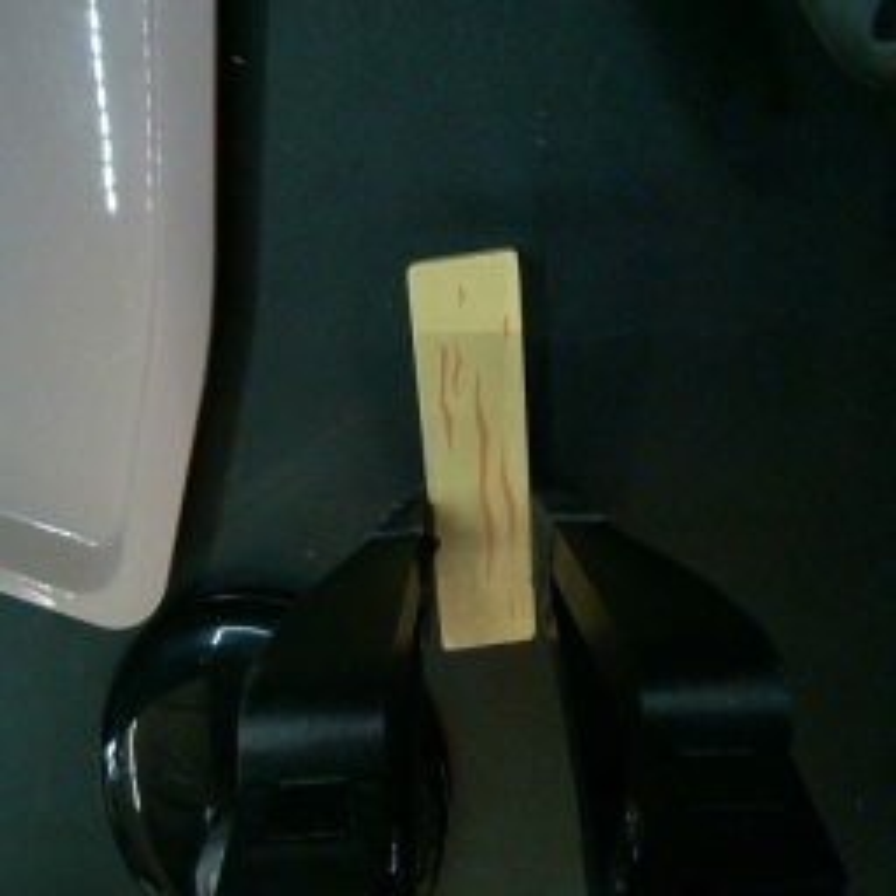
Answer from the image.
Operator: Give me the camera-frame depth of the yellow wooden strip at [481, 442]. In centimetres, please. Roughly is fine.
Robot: 12 centimetres
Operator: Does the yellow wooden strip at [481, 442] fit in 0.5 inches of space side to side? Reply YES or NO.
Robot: NO
